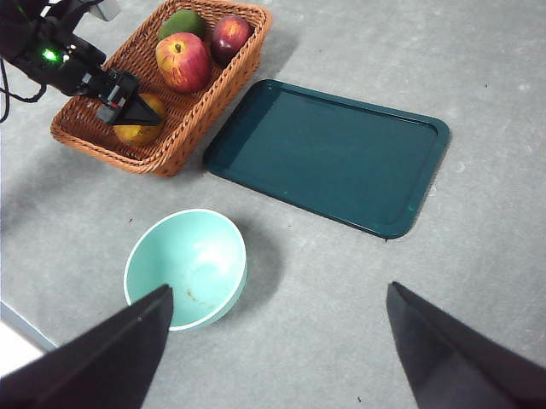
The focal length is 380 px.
* **the grey desk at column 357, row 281 distance to camera:** 14.9 in
* **the plate distance to camera:** 17.9 in
* **the dark purple fruit distance to camera:** 19.8 in
